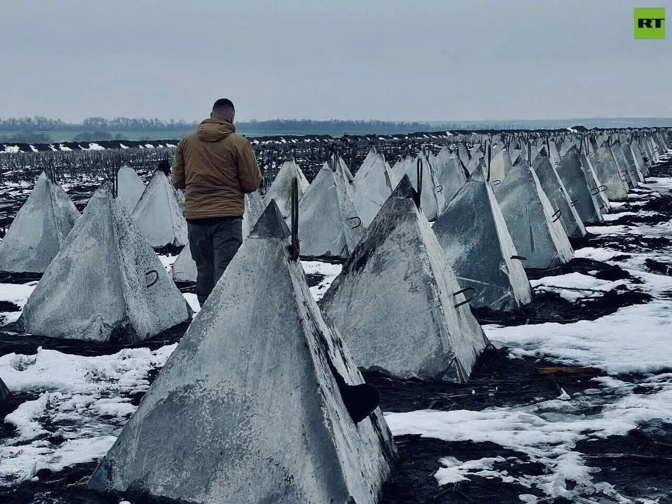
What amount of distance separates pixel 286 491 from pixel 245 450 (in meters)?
0.29

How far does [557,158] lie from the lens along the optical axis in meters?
27.3

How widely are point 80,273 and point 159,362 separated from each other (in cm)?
161

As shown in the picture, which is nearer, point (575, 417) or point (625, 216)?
point (575, 417)

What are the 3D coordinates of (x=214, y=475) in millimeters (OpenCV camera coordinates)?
(-583, 1077, 3330)

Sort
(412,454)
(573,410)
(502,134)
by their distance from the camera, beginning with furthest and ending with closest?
(502,134)
(573,410)
(412,454)

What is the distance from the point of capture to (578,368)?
609 centimetres

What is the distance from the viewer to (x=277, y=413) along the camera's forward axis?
331 cm

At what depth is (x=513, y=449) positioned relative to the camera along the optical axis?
4398mm

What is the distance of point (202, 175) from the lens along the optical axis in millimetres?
5922

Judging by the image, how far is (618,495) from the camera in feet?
12.4

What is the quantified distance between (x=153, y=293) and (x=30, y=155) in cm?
5326

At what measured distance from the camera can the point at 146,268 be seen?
7.43 m

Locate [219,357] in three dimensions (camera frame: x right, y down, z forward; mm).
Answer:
(-592, 536, 3516)

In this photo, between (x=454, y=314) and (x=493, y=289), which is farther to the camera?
(x=493, y=289)

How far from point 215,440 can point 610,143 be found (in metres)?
29.9

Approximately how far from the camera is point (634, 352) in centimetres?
654

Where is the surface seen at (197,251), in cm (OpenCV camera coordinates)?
(-124, 0, 616)

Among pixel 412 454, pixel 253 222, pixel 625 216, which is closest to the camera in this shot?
pixel 412 454

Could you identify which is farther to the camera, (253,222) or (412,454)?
(253,222)

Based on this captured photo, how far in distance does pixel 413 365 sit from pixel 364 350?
43 centimetres

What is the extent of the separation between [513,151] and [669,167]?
14.3m

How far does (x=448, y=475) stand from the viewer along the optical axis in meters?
3.98
